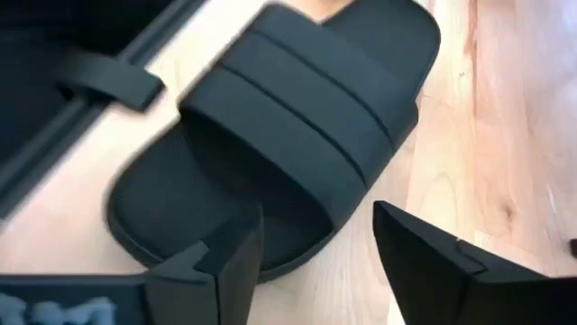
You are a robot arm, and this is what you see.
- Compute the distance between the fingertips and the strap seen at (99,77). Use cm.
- Approximately 16.4 cm.
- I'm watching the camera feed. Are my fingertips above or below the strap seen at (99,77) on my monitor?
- Below.
